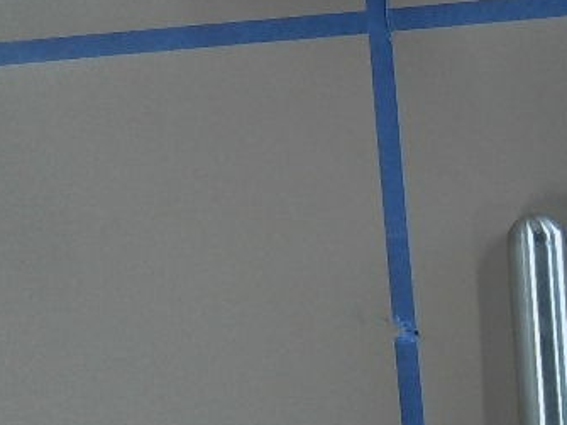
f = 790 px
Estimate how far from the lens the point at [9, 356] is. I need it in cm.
approx. 36.1 cm
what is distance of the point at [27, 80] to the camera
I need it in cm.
approx. 36.2 cm
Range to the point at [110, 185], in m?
approx. 0.358 m
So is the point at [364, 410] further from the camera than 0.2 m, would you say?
yep
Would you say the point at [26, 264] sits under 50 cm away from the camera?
yep
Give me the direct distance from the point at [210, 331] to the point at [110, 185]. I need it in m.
approx. 0.078 m
